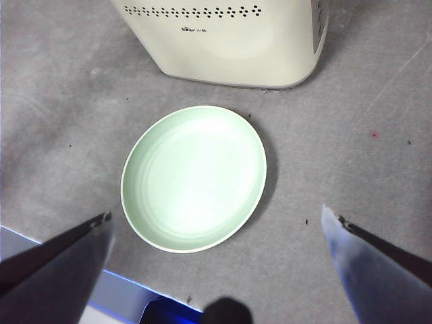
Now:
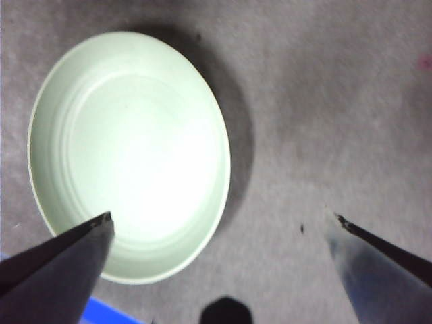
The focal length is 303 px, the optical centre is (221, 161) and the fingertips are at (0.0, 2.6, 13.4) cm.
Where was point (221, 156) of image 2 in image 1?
[258, 175]
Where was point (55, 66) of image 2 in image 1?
[155, 123]
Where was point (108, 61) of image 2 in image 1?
[192, 122]
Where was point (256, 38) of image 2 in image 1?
[283, 118]
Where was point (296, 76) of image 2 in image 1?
[305, 137]
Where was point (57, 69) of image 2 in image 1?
[156, 124]
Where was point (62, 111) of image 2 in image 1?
[151, 150]
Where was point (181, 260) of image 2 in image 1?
[216, 240]
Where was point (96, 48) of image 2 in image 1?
[188, 113]
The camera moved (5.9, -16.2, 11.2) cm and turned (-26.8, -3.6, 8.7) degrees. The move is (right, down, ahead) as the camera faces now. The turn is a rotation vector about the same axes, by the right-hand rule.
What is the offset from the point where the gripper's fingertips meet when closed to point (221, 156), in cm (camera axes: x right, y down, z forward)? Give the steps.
Match in image 1: (258, 175)
Lens distortion: small
Without the rotation = (258, 175) rotated by (26.8, 3.6, -8.7) degrees = (273, 17)
Parallax in y = 17 - 156 = -139 px
Pixels from centre = 17 - 161 = -144 px
Depth = (focal length · move down - pixels from centre · move ahead) / parallax = (303 · (-16.2) - (-144) · 11.2) / (-139) = (-4908.6 - (-1612.8)) / (-139) = -3295.8 / (-139) = 23.7 cm
Right of the camera = (x - centre x) · depth / focal length = (221 - 221) · 23.7 / 303 = 0.0 cm
Down from the camera = (y - centre y) · depth / focal length = (156 - 161) · 23.7 / 303 = -0.4 cm
From the fingertips = (right, down, depth) - fingertips = (0.0, -0.4, 23.7) - (0.0, 2.6, 13.4) = (0.0, -3.0, 10.3) cm
Would the fingertips close on that exact spot? no
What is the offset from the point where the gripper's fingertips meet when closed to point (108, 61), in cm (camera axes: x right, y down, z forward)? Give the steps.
Match in image 1: (192, 122)
Lens distortion: small
Without the rotation = (192, 122) rotated by (26.8, 3.6, -8.7) degrees = (189, -38)
Parallax in y = -38 - 61 = -99 px
Pixels from centre = -38 - 161 = -199 px
Depth = (focal length · move down - pixels from centre · move ahead) / parallax = (303 · (-16.2) - (-199) · 11.2) / (-99) = (-4908.6 - (-2228.8)) / (-99) = -2679.8 / (-99) = 27.1 cm
Right of the camera ≈ -10.0 cm
Down from the camera ≈ -8.8 cm
From the fingertips = (right, down, depth) - fingertips = (-10.0, -8.8, 27.1) - (0.0, 2.6, 13.4) = (-10.0, -11.4, 13.7) cm
Would the fingertips close on that exact spot? no
